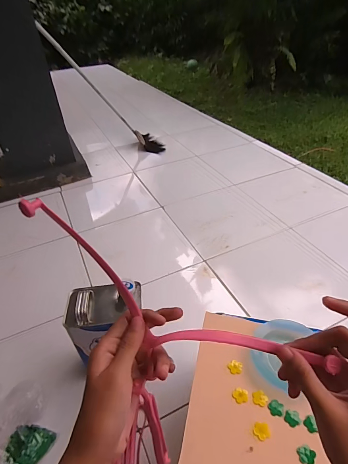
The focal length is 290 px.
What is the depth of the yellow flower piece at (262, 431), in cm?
44.1
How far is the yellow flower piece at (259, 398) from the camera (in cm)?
47.5
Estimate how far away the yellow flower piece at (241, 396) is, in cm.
48.1
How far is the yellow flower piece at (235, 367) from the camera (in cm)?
51.4
